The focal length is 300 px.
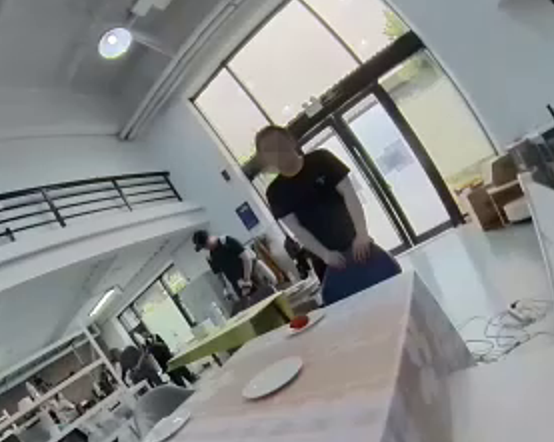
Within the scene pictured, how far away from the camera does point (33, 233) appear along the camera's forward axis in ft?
9.586

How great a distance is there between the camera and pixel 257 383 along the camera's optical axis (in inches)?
23.09

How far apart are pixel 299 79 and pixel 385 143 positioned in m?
1.515

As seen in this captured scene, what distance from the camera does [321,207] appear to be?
155.3cm

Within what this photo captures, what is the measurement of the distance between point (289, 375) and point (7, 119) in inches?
206.65

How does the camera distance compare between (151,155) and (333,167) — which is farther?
(151,155)

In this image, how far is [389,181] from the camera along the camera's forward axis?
15.188 ft

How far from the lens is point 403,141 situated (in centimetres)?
445.0

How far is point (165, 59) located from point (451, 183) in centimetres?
463.5

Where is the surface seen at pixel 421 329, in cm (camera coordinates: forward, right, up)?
(57.0, 29.8, -19.8)

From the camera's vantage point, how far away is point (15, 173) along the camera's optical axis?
329.4 centimetres

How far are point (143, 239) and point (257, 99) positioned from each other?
276.1 centimetres

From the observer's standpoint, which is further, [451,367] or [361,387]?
[451,367]

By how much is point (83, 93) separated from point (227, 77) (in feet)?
8.155

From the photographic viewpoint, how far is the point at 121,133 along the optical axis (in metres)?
5.274

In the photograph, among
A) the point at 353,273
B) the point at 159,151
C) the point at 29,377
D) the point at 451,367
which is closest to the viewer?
the point at 451,367

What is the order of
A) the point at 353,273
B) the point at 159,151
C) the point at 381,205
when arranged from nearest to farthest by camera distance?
the point at 353,273 < the point at 381,205 < the point at 159,151

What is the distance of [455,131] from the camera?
13.107ft

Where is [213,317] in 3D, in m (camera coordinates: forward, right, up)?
(2.363, -0.521, -0.774)

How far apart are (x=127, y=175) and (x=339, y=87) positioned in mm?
3436

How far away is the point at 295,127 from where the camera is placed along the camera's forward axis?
4.839 metres

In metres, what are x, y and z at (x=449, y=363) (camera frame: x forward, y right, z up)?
(0.725, 0.485, -0.346)

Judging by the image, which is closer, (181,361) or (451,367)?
(451,367)
